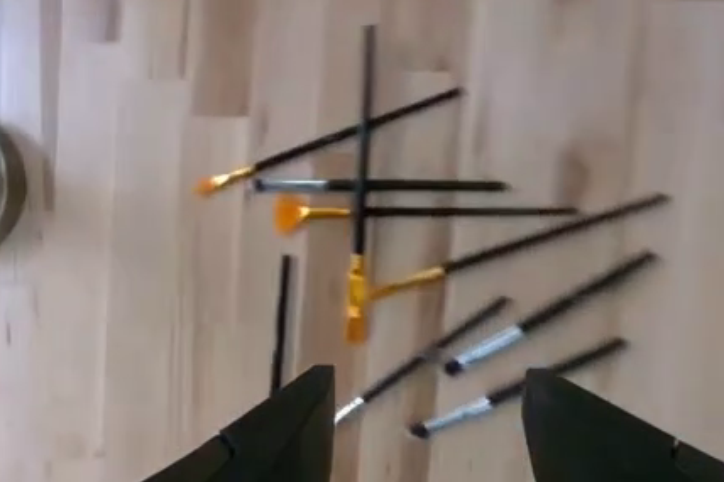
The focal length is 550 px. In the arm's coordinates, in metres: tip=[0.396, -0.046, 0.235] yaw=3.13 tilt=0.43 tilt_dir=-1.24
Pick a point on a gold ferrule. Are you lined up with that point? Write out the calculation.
Gold ferrule: pixel (432, 274)
Where the gripper would land: (457, 361)
Error right in the image: about -0.014 m
Error up in the image: about 0.051 m
Image right, in the arm's axes = (cos(yaw), sin(yaw)) = (cos(3.13), sin(3.13)) = (-1.000, 0.012)
Image up, in the arm's axes = (-sin(yaw), cos(yaw)) = (-0.012, -1.000)
Move = error right * image right + error up * image up = -0.014 * (-1.000, 0.012) + 0.051 * (-0.012, -1.000) = (0.013, -0.051) m
Target = tip + move = (0.396, -0.046) + (0.013, -0.051) = (0.409, -0.097) m
Length of the move = sqrt(0.013^2 + (-0.051)^2) = 0.053 m
Lined up (within 0.02 m)? 0.053 >= 0.02, so no
